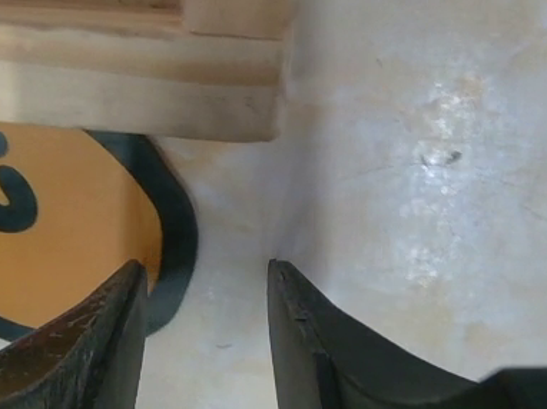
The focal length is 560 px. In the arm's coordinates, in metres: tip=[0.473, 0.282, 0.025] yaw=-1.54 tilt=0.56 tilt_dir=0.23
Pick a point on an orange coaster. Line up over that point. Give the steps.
Orange coaster: pixel (10, 218)
Where the gripper would land: (209, 262)
Offset right in the image ≈ -0.055 m
Offset up in the image ≈ 0.012 m
Image right, in the arm's axes = (cos(yaw), sin(yaw)) = (cos(-1.54), sin(-1.54)) = (0.031, -1.000)
Image up, in the arm's axes = (-sin(yaw), cos(yaw)) = (1.000, 0.031)
Move = offset right * image right + offset up * image up = -0.055 * (0.031, -1.000) + 0.012 * (1.000, 0.031) = (0.010, 0.055) m
New position = tip + move = (0.473, 0.282) + (0.010, 0.055) = (0.483, 0.337) m
Distance to move = sqrt(0.010^2 + 0.055^2) = 0.056 m
Lined up already (within 0.02 m)? 0.056 >= 0.02, so no
